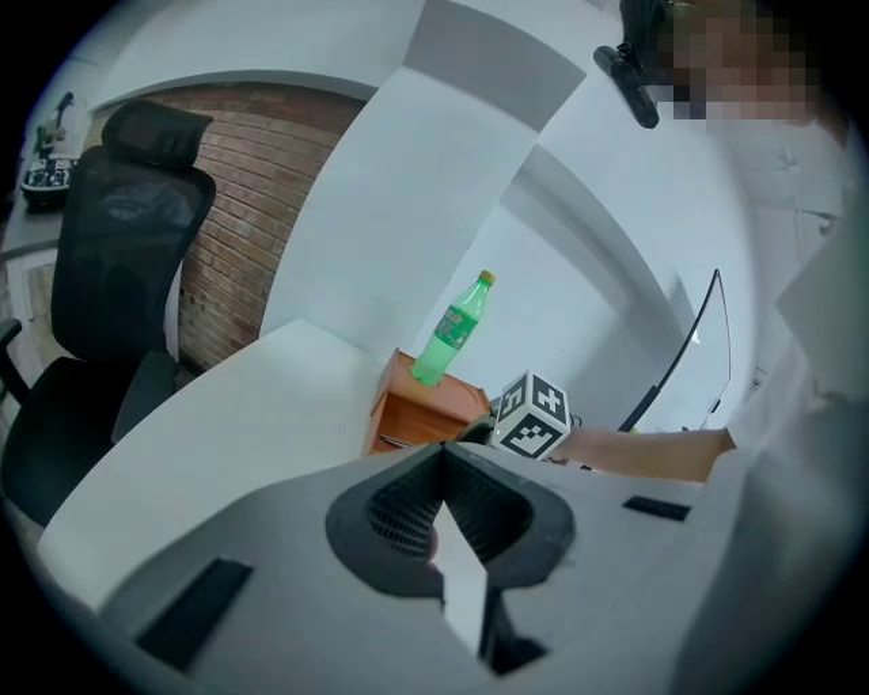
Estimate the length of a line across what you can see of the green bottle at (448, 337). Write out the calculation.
True span ~ 23.6 cm
Edges: (421, 380), (490, 273)
Span in the image = sqrt((490 - 421)**2 + (380 - 273)**2) = 127 px
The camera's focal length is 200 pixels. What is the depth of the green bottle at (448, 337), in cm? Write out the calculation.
Depth = focal length * true span / span in the image = 200 * 23.6 / 127 = 37.2 cm
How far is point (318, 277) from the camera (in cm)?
45.1
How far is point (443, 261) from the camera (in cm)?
45.6
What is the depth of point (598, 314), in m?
0.720
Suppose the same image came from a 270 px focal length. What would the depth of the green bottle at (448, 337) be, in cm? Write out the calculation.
Depth = focal length * true span / span in the image = 270 * 23.6 / 127 = 50.2 cm
